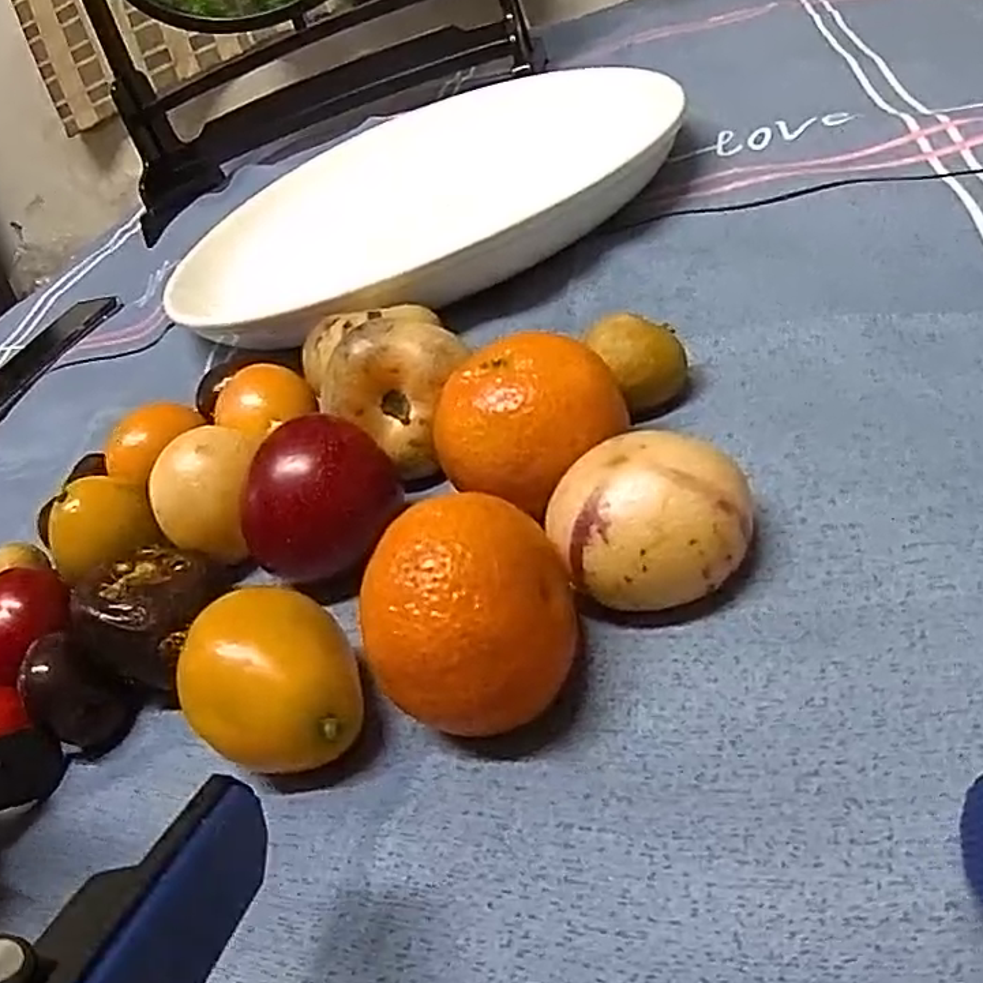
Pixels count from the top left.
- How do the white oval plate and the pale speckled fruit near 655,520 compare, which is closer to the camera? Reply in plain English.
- Should be the pale speckled fruit.
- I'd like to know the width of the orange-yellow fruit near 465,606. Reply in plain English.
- 0.038 metres wide.
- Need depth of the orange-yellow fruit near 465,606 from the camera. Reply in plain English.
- Estimated at 0.136 metres.
